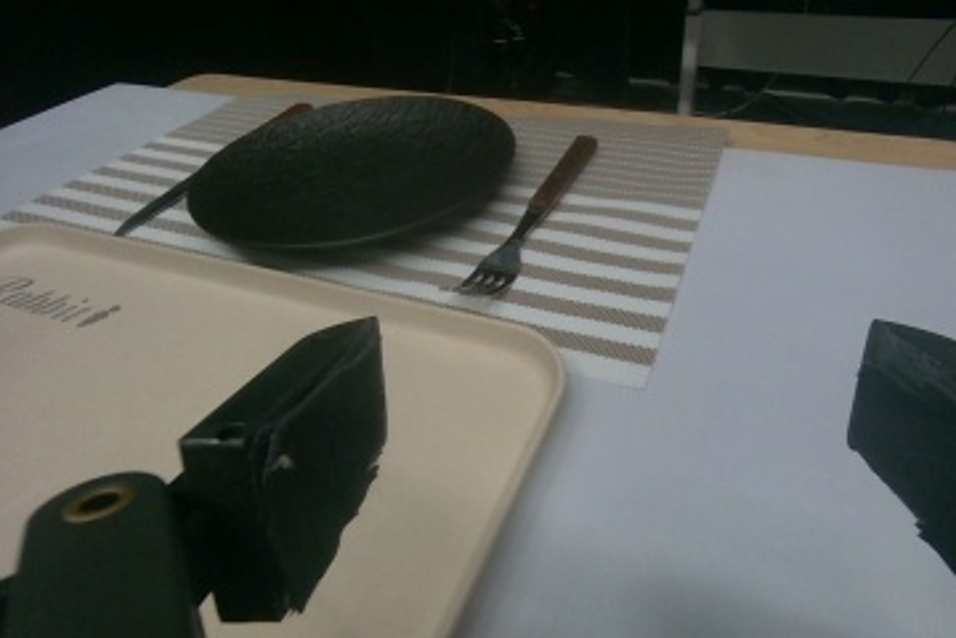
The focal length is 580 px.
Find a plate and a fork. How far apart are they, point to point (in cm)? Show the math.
Plate: pixel (351, 166), depth ≈ 40.4 cm
Fork: pixel (524, 219), depth ≈ 34.6 cm
Difference in the image plane ≈ 13.3 cm
Depth difference = 40.4 - 34.6 = 5.8 cm
Distance = √(difference in the image plane² + depth difference²) = √(13.3² + 5.8²) = 14.5 cm
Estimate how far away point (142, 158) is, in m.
0.452
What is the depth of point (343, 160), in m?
0.410
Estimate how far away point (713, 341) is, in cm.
26.8
